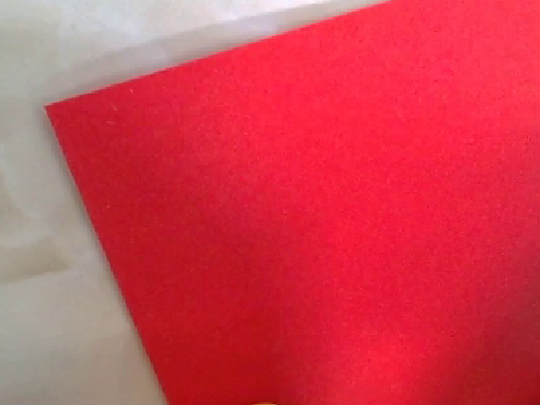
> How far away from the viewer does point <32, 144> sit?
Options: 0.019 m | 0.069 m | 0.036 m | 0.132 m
0.069 m
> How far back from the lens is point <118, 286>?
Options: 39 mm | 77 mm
77 mm
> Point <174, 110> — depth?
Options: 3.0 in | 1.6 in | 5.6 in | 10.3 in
3.0 in
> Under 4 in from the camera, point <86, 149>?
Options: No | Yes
Yes
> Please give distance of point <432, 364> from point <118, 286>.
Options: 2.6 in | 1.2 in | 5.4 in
2.6 in
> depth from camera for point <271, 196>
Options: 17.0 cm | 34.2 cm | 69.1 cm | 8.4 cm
8.4 cm
